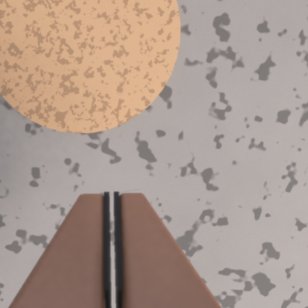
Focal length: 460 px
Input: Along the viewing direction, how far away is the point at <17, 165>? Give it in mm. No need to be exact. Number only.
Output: 206
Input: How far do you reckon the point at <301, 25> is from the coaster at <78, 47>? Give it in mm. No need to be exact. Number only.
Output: 100
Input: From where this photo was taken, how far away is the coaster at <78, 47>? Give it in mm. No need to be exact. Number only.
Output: 195
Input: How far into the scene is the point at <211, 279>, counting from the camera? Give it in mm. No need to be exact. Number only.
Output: 237
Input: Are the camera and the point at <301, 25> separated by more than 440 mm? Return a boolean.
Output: False
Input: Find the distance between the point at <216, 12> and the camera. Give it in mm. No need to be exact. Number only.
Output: 206
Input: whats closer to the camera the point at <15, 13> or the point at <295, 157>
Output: point at <15, 13>
